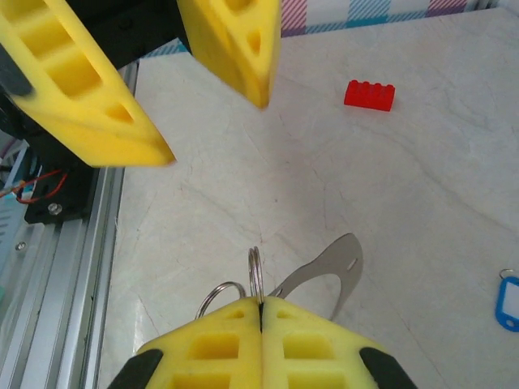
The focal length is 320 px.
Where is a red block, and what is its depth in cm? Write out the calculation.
Pixel: (365, 95)
Opposite edges: (346, 91), (393, 98)
Apparent size = √((393 − 346)² + (98 − 91)²) = 48 px
Actual size ≈ 6.3 cm
Depth = focal length × actual size / apparent size = 320 × 6.3 / 48 = 42.0 cm
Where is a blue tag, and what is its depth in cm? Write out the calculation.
Pixel: (503, 316)
Opposite edges: (507, 277), (507, 329)
Apparent size = 329 − 277 = 52 px
Actual size ≈ 4.5 cm
Depth = focal length × actual size / apparent size = 320 × 4.5 / 52 = 27.7 cm
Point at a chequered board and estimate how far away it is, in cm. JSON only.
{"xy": [303, 16], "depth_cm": 63.3}
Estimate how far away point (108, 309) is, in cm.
28.7
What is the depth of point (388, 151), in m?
0.390
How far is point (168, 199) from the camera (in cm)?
36.3
